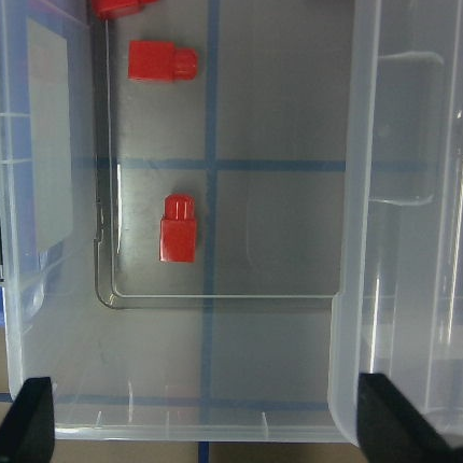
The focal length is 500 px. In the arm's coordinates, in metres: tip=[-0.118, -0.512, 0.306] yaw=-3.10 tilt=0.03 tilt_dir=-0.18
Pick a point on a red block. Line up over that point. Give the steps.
Red block: pixel (178, 225)
Going straight down, the gripper lands at: (189, 239)
Gap right in the image ≈ -0.008 m
Gap up in the image ≈ 0.012 m
Image right, in the arm's axes = (cos(yaw), sin(yaw)) = (cos(-3.10), sin(-3.10)) = (-0.999, -0.042)
Image up, in the arm's axes = (-sin(yaw), cos(yaw)) = (0.042, -0.999)
Move = gap right × image right + gap up × image up = -0.008 × (-0.999, -0.042) + 0.012 × (0.042, -0.999) = (0.008, -0.012) m
New position = tip + move = (-0.118, -0.512) + (0.008, -0.012) = (-0.110, -0.524) m
Distance to move = √(0.008² + (-0.012)²) = 0.014 m
Lined up before moving (within 0.02 m)? 0.014 < 0.02, so yes
